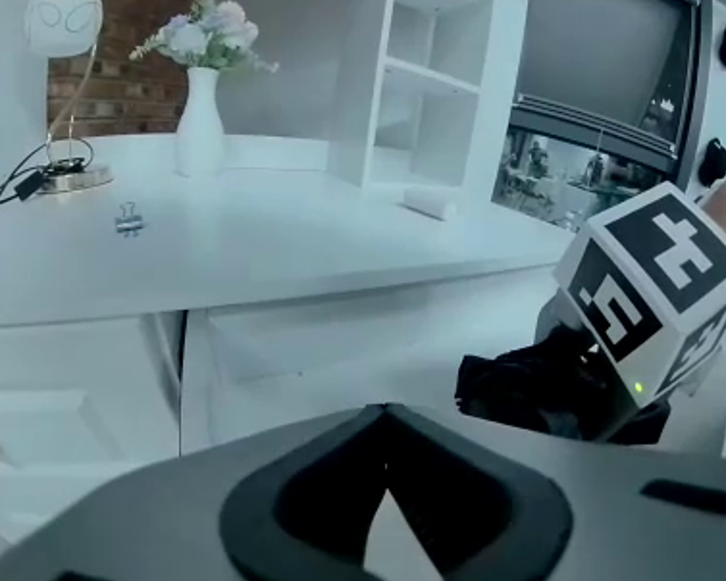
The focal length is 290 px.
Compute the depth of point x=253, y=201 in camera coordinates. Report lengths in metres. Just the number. 0.358
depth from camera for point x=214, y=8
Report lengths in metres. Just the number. 0.357
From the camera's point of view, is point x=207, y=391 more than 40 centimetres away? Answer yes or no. no
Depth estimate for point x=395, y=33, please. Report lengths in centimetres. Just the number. 59.8
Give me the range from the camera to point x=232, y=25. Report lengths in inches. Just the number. 14.0
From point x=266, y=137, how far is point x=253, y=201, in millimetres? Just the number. 358
